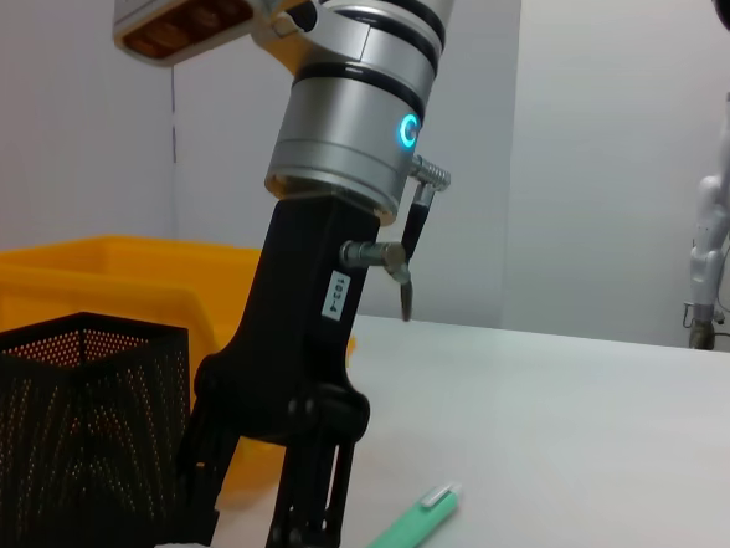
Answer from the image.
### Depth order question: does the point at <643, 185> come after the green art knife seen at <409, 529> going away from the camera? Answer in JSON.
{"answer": true}

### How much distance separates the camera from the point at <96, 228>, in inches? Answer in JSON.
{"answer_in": 29.1}

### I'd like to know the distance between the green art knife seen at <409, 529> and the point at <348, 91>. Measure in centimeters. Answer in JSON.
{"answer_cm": 22.0}

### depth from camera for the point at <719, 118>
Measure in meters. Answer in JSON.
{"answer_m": 2.361}

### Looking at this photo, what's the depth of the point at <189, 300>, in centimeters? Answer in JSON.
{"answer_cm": 39.6}

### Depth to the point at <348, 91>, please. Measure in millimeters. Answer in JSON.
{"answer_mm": 275}

